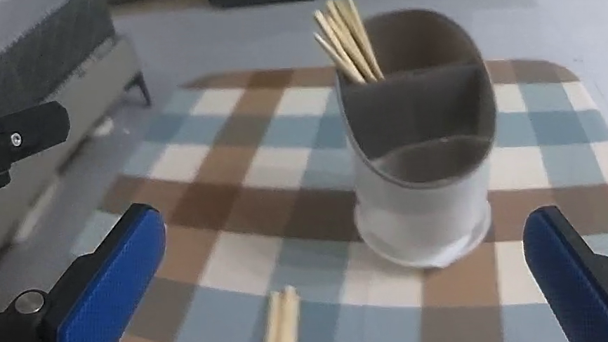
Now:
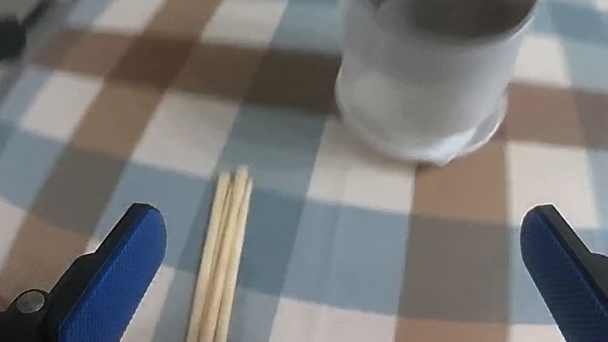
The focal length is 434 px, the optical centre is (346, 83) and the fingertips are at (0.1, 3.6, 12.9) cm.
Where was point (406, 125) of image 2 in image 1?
[410, 243]
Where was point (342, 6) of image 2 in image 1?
[351, 164]
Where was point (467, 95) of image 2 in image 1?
[455, 215]
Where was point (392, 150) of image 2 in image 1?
[403, 262]
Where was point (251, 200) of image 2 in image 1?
[299, 310]
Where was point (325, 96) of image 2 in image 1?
[347, 226]
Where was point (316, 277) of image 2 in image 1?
out of view
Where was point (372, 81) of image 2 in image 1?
[380, 216]
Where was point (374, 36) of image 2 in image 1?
[377, 184]
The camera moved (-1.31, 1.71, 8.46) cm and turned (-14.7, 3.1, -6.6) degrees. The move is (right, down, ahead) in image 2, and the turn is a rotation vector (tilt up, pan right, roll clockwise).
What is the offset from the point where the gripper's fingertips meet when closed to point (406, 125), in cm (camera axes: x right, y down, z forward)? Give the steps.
In image 1: (410, 243)
Lens distortion: small
Without the rotation = (410, 243) rotated by (14.7, -3.1, 6.6) degrees = (372, 129)
Disparity in x = 372 - 406 = -34 px
Pixels from centre = 372 - 346 = 26 px
Depth = (focal length * move right - pixels from centre * move ahead) / disparity = (434 * (-1.31) - 26 * 8.46) / (-34) = (-568.54 - 219.96) / (-34) = -788.5 / (-34) = 23.2 cm
Right of the camera = (x - centre x) * depth / focal length = (406 - 346) * 23.2 / 434 = 3.2 cm
Down from the camera = (y - centre y) * depth / focal length = (125 - 83) * 23.2 / 434 = 2.2 cm
Offset = (right, down, depth) - fingertips = (3.2, 2.2, 23.2) - (0.1, 3.6, 12.9) = (3.1, -1.4, 10.3) cm
Between the fingers? no
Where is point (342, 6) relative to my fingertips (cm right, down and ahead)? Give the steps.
In image 1: (351, 164)
Lens distortion: small
Without the rotation = (351, 164) rotated by (14.7, -3.1, 6.6) degrees = (325, 51)
Disparity in y = 51 - 6 = 45 px
Pixels from centre = 51 - 83 = -32 px
Depth = (focal length * move down - pixels from centre * move ahead) / disparity = (434 * 1.71 - (-32) * 8.46) / 45 = (742.14 - (-270.72)) / 45 = 1012.86 / 45 = 22.5 cm
Right of the camera = (x - centre x) * depth / focal length = (342 - 346) * 22.5 / 434 = -0.2 cm
Down from the camera = (y - centre y) * depth / focal length = (6 - 83) * 22.5 / 434 = -4.0 cm
Offset = (right, down, depth) - fingertips = (-0.2, -4.0, 22.5) - (0.1, 3.6, 12.9) = (-0.3, -7.6, 9.6) cm
Between the fingers? no
